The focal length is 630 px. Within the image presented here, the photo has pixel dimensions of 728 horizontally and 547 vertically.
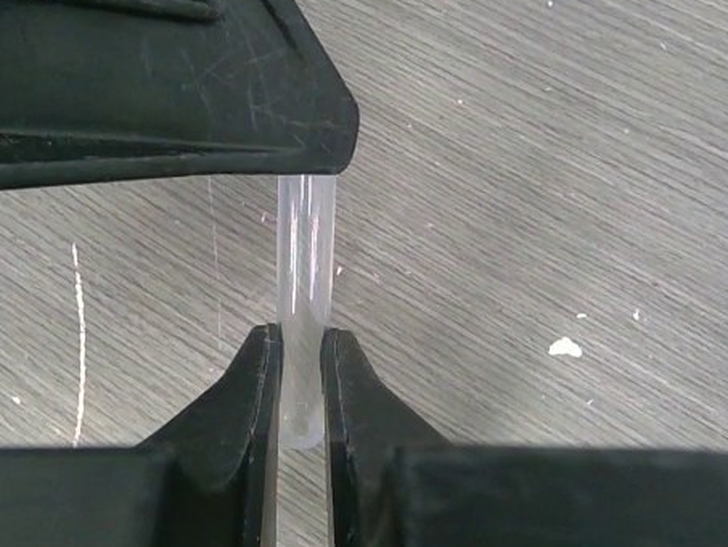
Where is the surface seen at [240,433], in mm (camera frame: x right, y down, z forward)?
(-17, 21, 83)

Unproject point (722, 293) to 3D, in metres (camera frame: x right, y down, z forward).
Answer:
(0.123, 0.007, 0.227)

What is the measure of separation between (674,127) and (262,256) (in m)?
0.157

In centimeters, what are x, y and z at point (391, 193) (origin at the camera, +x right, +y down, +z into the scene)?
(1.0, -2.9, 23.4)

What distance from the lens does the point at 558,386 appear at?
0.222 m

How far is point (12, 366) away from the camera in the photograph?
22.4 centimetres

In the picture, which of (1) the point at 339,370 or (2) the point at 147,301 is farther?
(2) the point at 147,301

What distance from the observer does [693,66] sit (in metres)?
0.241

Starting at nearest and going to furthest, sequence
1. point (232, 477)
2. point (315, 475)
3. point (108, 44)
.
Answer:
point (232, 477) → point (108, 44) → point (315, 475)

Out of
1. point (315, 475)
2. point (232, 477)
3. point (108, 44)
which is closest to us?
point (232, 477)

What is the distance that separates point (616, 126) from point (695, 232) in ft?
0.153

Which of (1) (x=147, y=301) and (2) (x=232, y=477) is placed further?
(1) (x=147, y=301)

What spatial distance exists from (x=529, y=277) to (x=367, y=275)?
2.25 inches

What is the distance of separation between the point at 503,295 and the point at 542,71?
0.284 feet

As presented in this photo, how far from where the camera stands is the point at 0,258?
23.2 cm

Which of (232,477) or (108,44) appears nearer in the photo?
(232,477)

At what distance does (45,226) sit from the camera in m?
0.234

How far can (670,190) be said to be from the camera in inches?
9.19

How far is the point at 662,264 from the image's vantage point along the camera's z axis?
0.229 meters

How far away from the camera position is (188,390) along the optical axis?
0.223m

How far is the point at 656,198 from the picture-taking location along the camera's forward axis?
0.764 feet

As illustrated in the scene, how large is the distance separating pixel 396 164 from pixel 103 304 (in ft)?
0.396

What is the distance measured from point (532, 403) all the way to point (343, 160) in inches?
5.49
